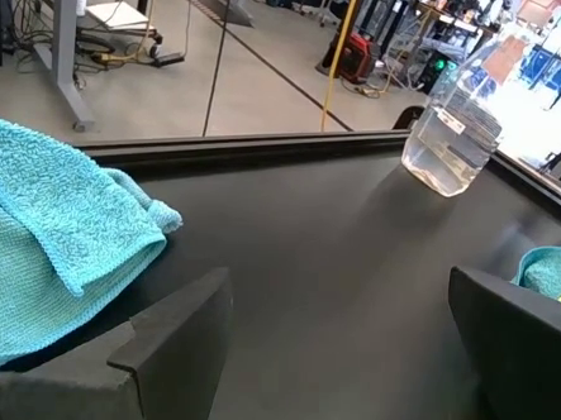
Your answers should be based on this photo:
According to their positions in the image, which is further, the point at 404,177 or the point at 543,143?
the point at 543,143

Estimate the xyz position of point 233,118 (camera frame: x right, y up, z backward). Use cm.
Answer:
(-27.1, 53.7, -243.6)

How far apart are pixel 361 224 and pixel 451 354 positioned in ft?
0.490

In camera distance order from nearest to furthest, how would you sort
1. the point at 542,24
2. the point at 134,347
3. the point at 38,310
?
the point at 134,347, the point at 38,310, the point at 542,24

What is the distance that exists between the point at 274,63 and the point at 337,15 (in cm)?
217.0

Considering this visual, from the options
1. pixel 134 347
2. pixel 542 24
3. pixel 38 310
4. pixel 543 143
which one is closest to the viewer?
pixel 134 347

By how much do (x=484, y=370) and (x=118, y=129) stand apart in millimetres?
2024

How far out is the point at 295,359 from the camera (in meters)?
0.251

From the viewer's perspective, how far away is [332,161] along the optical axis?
49.5cm

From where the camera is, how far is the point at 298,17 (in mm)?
5348

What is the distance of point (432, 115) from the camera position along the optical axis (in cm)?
51.5

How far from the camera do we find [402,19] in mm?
3821

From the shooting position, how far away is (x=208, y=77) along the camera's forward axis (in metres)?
2.776

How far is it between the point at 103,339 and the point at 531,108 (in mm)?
4644

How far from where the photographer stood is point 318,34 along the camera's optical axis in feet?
16.376

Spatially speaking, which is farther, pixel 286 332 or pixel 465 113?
pixel 465 113

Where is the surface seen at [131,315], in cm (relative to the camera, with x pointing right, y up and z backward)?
(-8.5, -6.1, -23.7)

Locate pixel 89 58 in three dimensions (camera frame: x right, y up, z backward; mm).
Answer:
(-1066, 845, -2357)

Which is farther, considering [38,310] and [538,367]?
[38,310]

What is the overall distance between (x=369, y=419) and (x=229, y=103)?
2.515 metres

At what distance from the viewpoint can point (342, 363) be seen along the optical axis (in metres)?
0.261

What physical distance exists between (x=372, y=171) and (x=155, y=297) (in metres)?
0.341

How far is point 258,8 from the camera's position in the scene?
16.452 feet
